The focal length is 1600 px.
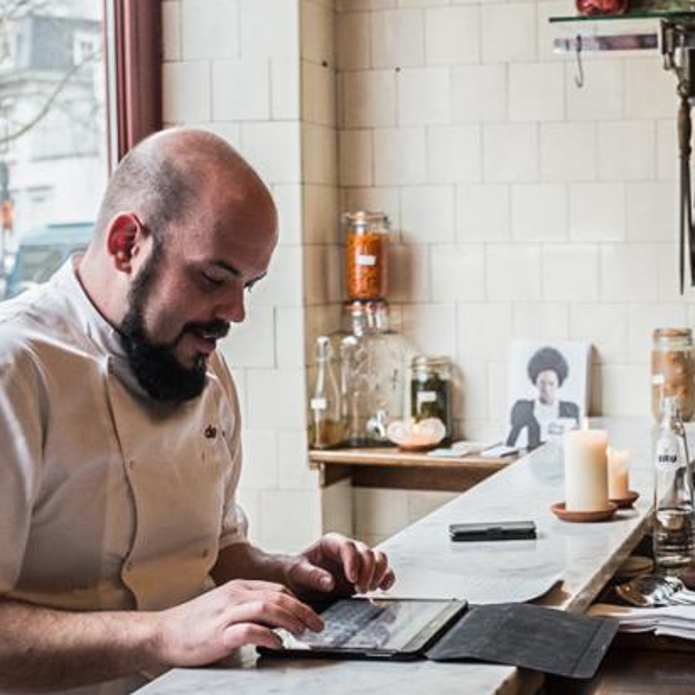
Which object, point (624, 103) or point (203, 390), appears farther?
point (624, 103)

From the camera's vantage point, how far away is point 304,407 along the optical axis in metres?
4.23

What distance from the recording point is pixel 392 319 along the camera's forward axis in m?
4.41

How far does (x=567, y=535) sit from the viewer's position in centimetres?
266

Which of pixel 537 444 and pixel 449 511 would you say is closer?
pixel 449 511

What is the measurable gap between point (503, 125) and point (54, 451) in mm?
2447

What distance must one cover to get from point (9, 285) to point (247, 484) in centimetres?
96

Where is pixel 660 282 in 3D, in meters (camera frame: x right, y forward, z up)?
(0.82, 4.19, 0.17)

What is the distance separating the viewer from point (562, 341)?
4268 millimetres

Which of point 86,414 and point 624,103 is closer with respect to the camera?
point 86,414

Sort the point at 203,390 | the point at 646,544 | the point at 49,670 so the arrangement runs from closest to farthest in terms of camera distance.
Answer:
the point at 49,670, the point at 203,390, the point at 646,544

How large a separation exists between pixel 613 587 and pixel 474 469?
5.63ft

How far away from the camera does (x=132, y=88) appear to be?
420 cm

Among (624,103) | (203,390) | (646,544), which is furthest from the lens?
(624,103)

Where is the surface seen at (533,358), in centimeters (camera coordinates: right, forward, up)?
(50, 427, -3)

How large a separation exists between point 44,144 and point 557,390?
1470mm

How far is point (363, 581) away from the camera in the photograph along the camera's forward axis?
2.20 metres

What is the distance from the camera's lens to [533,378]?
4267 mm

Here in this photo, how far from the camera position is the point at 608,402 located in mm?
4263

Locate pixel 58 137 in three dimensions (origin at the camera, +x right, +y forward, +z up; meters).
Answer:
(-0.70, 3.89, 0.51)

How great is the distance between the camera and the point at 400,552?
2.55m

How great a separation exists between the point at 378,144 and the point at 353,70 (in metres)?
0.22

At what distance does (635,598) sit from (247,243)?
76cm
